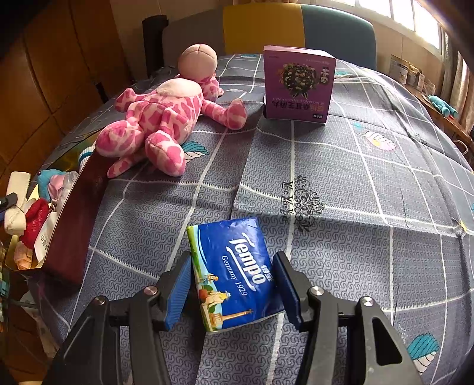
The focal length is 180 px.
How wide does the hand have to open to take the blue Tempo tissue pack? 48 millimetres
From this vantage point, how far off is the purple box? 204 millimetres
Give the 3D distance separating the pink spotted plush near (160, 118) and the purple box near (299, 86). 195 millimetres
